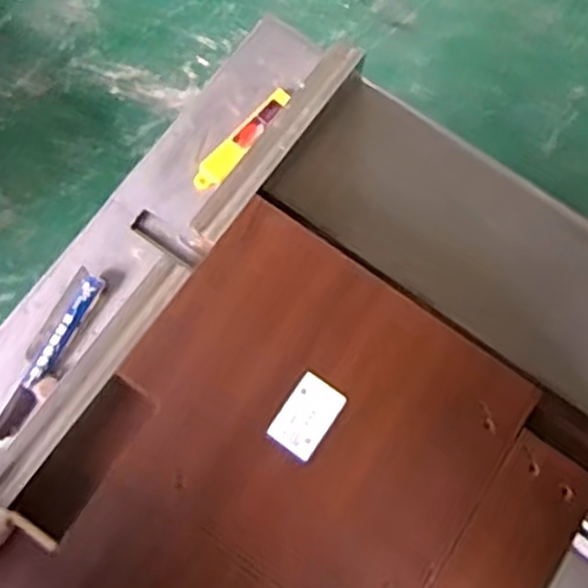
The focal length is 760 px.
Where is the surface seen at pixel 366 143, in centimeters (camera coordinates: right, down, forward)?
(7.8, -16.1, 79.5)

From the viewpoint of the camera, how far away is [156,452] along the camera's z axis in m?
0.657

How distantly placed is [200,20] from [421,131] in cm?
100.1

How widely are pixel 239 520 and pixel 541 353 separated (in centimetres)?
33.2

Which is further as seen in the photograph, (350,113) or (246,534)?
(350,113)

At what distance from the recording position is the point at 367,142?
0.794m

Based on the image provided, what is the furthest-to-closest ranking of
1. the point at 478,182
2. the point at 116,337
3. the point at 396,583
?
the point at 478,182 > the point at 116,337 > the point at 396,583

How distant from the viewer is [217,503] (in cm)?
64.3

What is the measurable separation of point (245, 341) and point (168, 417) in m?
0.089

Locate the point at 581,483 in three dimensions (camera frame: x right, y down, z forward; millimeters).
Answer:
(241, 157, 646)

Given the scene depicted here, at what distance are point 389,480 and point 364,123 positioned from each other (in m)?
0.364

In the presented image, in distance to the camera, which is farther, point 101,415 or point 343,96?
point 343,96

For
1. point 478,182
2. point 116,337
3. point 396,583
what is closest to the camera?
point 396,583

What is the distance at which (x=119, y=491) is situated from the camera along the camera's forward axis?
65.2 centimetres

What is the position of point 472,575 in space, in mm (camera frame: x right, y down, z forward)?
(144, 223, 633)

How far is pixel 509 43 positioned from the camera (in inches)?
61.14

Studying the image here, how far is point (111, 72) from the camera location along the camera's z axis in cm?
158.9

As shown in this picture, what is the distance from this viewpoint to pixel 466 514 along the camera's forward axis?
641 millimetres

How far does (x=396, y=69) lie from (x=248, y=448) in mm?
1123

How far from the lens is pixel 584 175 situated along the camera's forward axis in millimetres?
1522

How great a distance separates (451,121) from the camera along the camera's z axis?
5.174ft

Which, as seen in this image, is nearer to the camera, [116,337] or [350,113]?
[116,337]

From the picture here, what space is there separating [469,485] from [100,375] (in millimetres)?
331
